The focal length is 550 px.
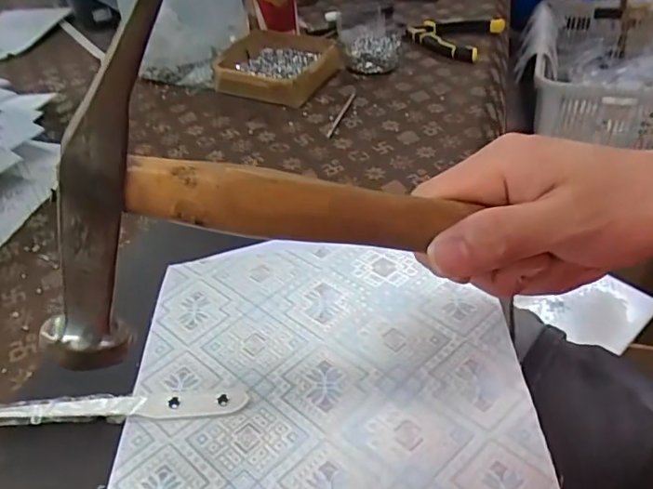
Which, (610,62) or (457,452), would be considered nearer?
(457,452)

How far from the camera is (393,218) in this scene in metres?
0.221

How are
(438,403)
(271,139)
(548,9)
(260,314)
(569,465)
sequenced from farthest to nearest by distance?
(548,9) > (271,139) > (569,465) > (260,314) > (438,403)

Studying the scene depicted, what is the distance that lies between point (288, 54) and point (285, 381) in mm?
494

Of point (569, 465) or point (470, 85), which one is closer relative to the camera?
point (569, 465)

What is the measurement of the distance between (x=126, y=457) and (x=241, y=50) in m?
0.557

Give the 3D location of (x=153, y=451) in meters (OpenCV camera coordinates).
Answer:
(-0.110, 0.131, 0.346)

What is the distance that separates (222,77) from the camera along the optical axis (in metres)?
0.670

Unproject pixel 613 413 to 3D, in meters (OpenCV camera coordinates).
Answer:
(0.246, 0.145, 0.467)

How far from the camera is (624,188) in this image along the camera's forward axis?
23.1 cm

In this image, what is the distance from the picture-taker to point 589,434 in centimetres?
46.3

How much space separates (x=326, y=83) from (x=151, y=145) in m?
0.229

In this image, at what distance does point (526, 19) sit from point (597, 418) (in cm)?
183.2

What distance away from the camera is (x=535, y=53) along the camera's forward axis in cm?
175.8

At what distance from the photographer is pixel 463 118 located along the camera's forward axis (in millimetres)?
624

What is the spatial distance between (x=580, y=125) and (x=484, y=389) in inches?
57.02

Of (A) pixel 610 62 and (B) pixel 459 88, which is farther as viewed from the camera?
(A) pixel 610 62

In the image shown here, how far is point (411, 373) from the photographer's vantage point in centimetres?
37.2

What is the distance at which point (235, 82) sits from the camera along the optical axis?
66.3 cm

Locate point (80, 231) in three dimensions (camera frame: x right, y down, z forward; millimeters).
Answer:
(-78, -4, 172)

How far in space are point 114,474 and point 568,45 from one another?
1.981 meters

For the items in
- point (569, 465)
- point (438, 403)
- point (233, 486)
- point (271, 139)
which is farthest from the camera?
point (271, 139)

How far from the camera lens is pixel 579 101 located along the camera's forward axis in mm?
1537
